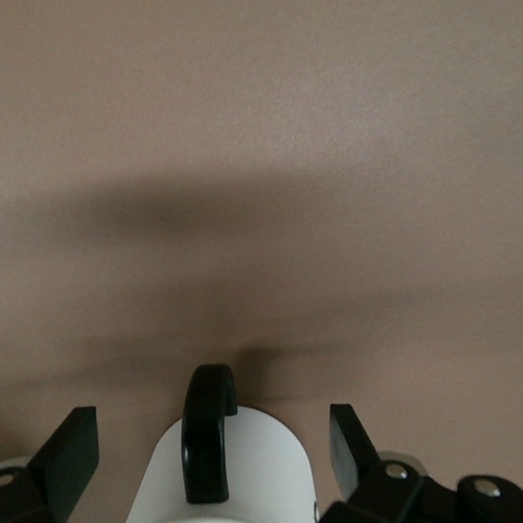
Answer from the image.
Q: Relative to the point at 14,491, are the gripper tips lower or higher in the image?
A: Higher
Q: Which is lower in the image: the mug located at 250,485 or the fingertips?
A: The mug located at 250,485
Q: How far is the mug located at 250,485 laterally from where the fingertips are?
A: Right by 0.014 metres
